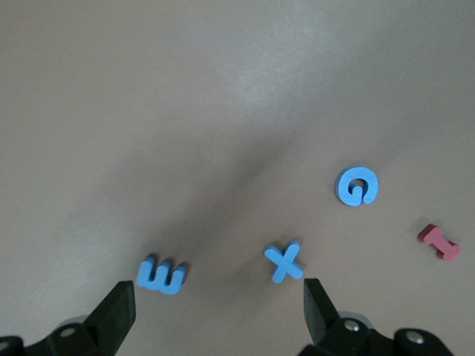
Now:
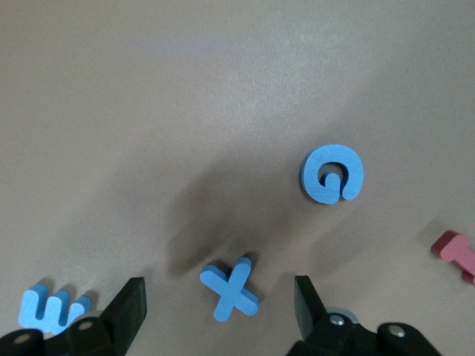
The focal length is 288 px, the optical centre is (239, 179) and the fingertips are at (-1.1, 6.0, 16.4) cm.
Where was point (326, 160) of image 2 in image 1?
[354, 177]
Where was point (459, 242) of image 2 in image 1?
[436, 232]
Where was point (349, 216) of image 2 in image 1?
[365, 213]
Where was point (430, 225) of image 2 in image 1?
[419, 220]
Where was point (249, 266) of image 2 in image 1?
[298, 246]
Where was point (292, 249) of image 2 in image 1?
[326, 234]
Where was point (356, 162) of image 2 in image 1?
[374, 179]
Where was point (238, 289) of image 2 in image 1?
[290, 261]
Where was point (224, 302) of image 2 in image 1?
[280, 269]
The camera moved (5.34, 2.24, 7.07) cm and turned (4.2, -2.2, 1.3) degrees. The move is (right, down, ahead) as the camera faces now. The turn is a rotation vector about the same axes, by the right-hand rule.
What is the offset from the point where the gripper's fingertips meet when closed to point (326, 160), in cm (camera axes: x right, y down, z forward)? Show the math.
Same point in image 1: (354, 177)
Lens distortion: small
Without the rotation = (354, 177) rotated by (-4.2, 2.2, -1.3) degrees = (367, 195)
Shift in x = 367 - 326 = 41 px
Pixels from centre = 367 - 239 = 128 px
Depth = (focal length × move right - pixels from centre × move ahead) / shift = (288 × 5.34 - 128 × 7.07) / 41 = (1537.92 - 904.96) / 41 = 632.96 / 41 = 15.4 cm
Right of the camera = (x - centre x) × depth / focal length = (326 - 239) × 15.4 / 288 = 4.7 cm
Down from the camera = (y - centre y) × depth / focal length = (160 - 179) × 15.4 / 288 = -1.0 cm
Offset = (right, down, depth) - fingertips = (4.7, -1.0, 15.4) - (-1.1, 6.0, 16.4) = (5.8, -7.0, -1.0) cm
Between the fingers? no
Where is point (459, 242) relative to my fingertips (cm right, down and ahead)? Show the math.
Same point in image 1: (436, 232)
Lens distortion: small
Without the rotation = (436, 232) rotated by (-4.2, 2.2, -1.3) degrees = (458, 251)
Shift in y = 251 - 242 = 9 px, too small to triangulate
Estimated depth ≈ 15.1 cm
Right of the camera ≈ 11.7 cm
Down from the camera ≈ 3.4 cm
Offset = (right, down, depth) - fingertips = (11.7, 3.4, 15.1) - (-1.1, 6.0, 16.4) = (12.8, -2.6, -1.3) cm
Between the fingers? no
